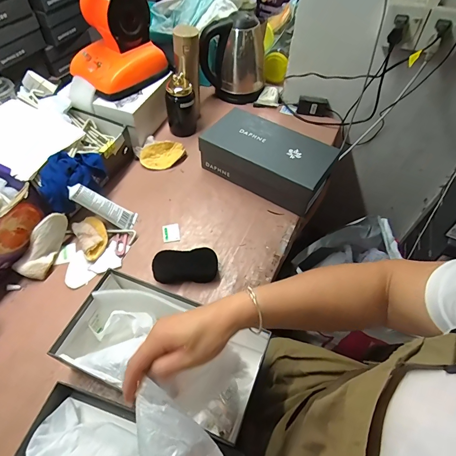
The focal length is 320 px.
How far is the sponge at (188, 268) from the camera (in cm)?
63.8
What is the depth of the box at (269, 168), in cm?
78.0
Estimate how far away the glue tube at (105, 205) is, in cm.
67.3
